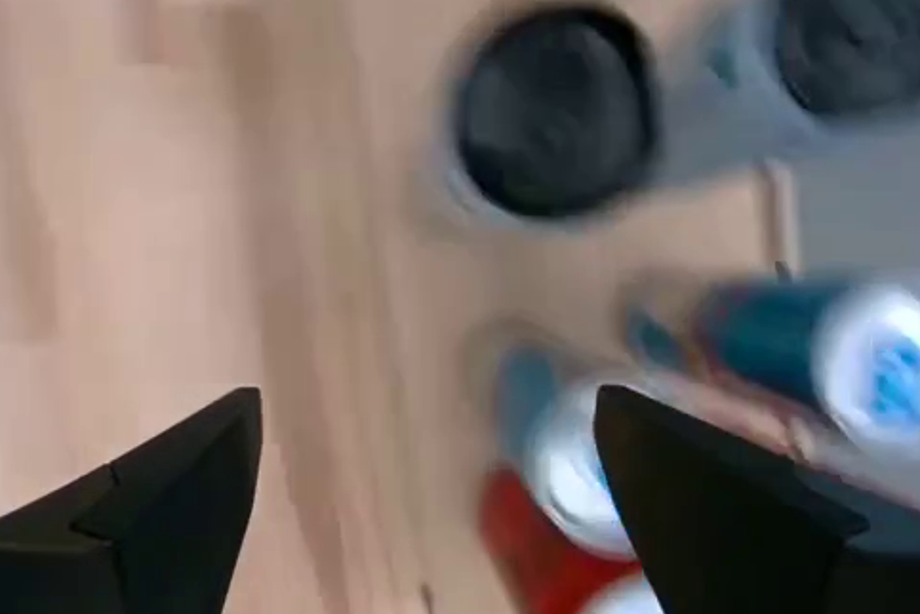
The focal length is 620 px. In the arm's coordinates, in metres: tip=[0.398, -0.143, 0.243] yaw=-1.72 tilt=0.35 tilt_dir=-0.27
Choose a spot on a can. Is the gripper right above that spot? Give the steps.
Can: pixel (583, 595)
Going straight down, the gripper lands at: (380, 330)
Error right in the image ≈ 0.060 m
Error up in the image ≈ -0.079 m
Image right, in the arm's axes = (cos(yaw), sin(yaw)) = (cos(-1.72), sin(-1.72)) = (-0.149, -0.989)
Image up, in the arm's axes = (-sin(yaw), cos(yaw)) = (0.989, -0.149)
Move = error right × image right + error up × image up = 0.060 × (-0.149, -0.989) + (-0.079) × (0.989, -0.149) = (-0.087, -0.048) m
Target = tip + move = (0.398, -0.143) + (-0.087, -0.048) = (0.311, -0.191) m
Length of the move = √((-0.087)² + (-0.048)²) = 0.099 m
Lined up (within 0.02 m)? 0.099 ≥ 0.02, so no
